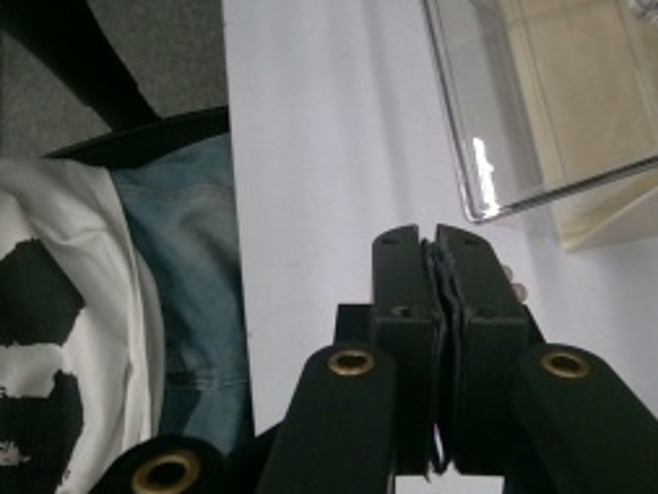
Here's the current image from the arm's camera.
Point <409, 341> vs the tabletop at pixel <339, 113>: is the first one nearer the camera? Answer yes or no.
yes
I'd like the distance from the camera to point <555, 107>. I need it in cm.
30.0 cm
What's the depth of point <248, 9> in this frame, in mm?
367 mm
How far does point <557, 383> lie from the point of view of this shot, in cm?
6.5 cm
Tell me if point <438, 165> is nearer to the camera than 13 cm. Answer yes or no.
no
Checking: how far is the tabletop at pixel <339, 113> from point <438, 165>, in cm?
6.8 cm
